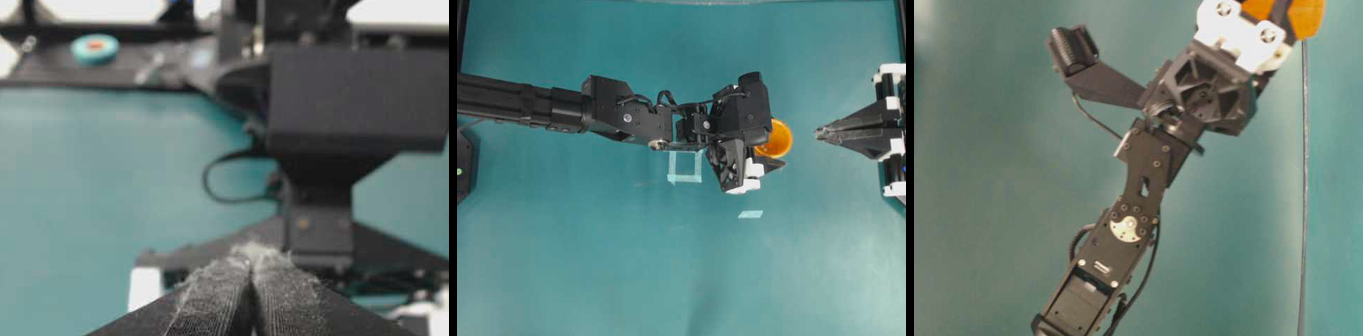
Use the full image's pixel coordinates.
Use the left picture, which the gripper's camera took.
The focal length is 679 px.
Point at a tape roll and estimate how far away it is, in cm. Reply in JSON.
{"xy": [94, 49], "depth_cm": 83.6}
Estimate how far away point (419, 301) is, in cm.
26.6
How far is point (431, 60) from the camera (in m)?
0.21
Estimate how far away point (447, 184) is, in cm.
65.0
